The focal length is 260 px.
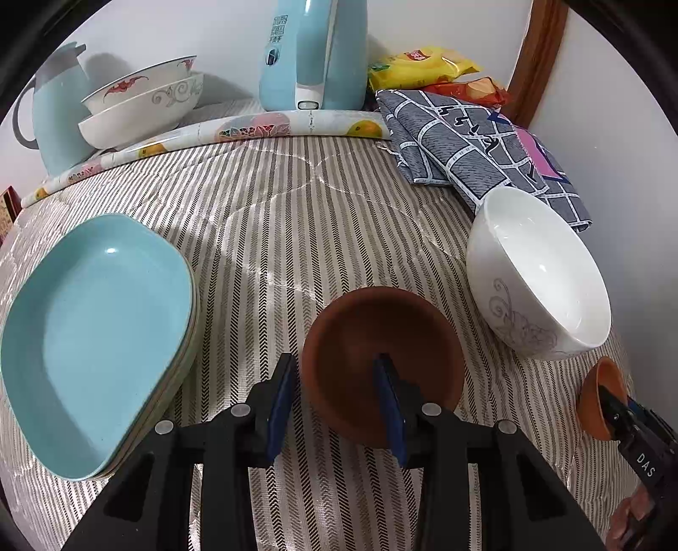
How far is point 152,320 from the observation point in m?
0.116

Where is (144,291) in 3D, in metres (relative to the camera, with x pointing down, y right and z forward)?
(-0.002, -0.109, 0.121)

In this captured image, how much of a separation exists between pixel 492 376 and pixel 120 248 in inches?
9.78

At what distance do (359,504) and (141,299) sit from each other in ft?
0.516

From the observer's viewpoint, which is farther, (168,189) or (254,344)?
(168,189)

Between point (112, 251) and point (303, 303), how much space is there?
13.6cm

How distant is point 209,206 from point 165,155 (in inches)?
5.34

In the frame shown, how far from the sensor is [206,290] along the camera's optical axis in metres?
0.143

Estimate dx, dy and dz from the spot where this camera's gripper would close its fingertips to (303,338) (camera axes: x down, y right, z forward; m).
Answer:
(-0.011, -0.016, 0.005)

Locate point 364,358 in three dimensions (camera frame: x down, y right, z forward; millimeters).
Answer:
(31, 14, 123)

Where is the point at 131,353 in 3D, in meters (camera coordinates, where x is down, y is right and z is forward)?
(0.032, -0.110, 0.107)

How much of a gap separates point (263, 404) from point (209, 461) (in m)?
0.031

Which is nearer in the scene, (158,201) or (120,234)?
(120,234)

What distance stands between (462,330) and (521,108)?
0.556 meters

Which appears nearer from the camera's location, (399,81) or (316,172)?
(316,172)

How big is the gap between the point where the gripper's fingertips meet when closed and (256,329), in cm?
4.5

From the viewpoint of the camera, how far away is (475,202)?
16.6 centimetres

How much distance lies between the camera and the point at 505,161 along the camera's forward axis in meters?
0.222

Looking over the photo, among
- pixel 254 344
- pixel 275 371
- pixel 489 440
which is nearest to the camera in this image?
pixel 489 440

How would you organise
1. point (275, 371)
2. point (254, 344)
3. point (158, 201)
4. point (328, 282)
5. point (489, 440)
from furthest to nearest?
point (158, 201) > point (328, 282) > point (254, 344) > point (275, 371) > point (489, 440)

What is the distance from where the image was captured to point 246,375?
0.398 feet

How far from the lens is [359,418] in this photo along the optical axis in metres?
0.098

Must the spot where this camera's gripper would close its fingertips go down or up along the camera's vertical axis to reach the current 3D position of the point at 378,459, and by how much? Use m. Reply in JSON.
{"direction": "down", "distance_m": 0.044}

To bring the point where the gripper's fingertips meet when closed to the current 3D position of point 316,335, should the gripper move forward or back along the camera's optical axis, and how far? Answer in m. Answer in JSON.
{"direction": "back", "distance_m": 0.023}

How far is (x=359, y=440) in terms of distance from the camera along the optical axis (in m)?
0.088

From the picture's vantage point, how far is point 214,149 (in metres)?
0.227

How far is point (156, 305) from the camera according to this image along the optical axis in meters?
0.119
